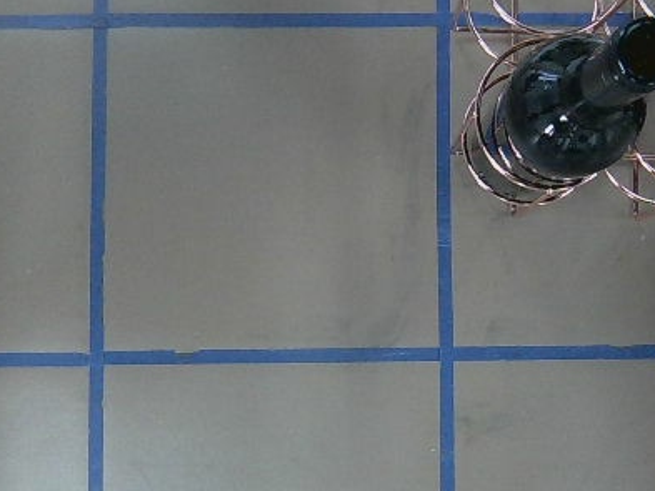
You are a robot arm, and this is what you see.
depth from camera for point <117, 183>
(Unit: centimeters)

About 55.9 cm.

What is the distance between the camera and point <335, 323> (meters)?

It's 0.540 m away.

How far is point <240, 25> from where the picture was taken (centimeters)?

It's roughly 56.4 cm from the lens.

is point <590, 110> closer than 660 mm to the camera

Yes

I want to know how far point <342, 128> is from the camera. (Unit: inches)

It's about 21.8 in away.

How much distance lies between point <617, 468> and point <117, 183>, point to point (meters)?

Around 0.405 m, point to point.

